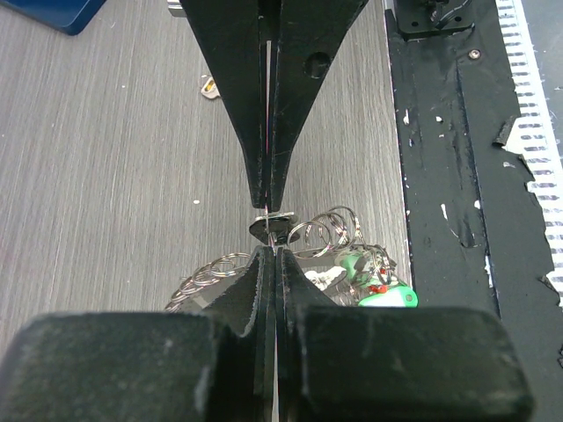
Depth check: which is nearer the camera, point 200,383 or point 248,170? point 200,383
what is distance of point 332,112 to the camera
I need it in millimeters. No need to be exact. 333 millimeters
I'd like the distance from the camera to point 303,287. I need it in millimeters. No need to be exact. 97 millimeters
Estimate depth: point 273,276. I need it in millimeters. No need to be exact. 107 millimeters
